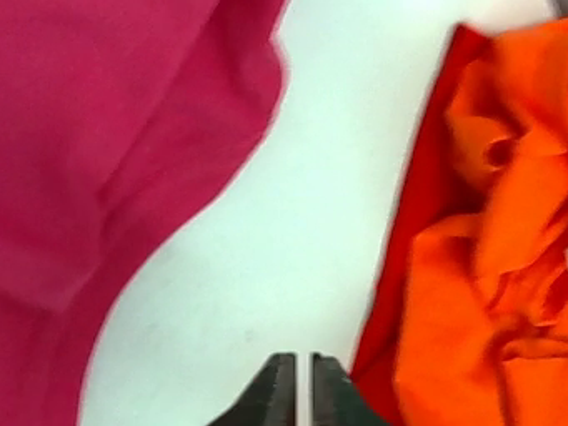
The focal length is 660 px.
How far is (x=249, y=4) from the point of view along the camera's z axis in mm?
239

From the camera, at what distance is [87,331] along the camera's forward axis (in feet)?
0.826

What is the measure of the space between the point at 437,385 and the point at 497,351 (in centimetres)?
4.3

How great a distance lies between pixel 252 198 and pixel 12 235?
104 millimetres

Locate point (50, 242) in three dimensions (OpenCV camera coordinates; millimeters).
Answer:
(-80, 10, 229)

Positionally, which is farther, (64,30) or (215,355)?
(215,355)

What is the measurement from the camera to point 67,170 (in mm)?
225

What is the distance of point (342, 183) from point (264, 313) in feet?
0.239

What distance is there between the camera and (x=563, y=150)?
30.6 cm

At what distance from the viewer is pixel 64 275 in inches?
9.19

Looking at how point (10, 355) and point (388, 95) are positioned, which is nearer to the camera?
point (10, 355)

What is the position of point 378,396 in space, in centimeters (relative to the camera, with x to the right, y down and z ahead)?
(5.2, 10.0, 34.8)

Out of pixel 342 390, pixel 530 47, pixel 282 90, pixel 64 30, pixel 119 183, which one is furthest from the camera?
pixel 530 47

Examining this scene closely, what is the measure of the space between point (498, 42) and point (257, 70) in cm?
13.5

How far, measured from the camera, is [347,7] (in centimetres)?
28.7

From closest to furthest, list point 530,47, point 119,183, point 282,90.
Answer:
point 119,183 → point 282,90 → point 530,47

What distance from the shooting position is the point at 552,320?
366 millimetres

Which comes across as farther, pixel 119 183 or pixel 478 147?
pixel 478 147

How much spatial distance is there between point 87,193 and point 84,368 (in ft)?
0.239

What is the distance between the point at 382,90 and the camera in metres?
0.313

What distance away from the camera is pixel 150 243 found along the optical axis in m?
0.257

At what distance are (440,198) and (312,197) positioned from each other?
0.082m

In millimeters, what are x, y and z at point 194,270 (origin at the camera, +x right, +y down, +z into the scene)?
(-38, 25, 283)
